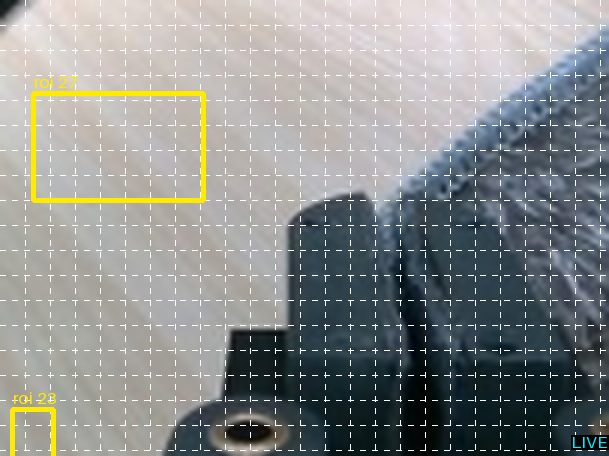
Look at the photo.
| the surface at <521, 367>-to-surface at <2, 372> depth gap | 17.6 cm |
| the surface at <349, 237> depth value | 10.5 cm |
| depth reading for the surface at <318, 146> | 29.5 cm |
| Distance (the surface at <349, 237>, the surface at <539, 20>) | 23.8 cm |
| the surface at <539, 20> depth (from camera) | 32.1 cm |
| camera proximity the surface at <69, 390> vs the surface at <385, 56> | the surface at <69, 390> |
